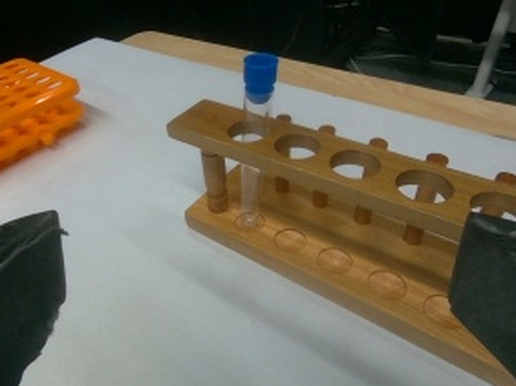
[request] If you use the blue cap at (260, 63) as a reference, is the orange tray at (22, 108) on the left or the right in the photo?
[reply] left
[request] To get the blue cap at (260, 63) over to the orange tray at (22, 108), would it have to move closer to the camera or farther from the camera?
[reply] farther
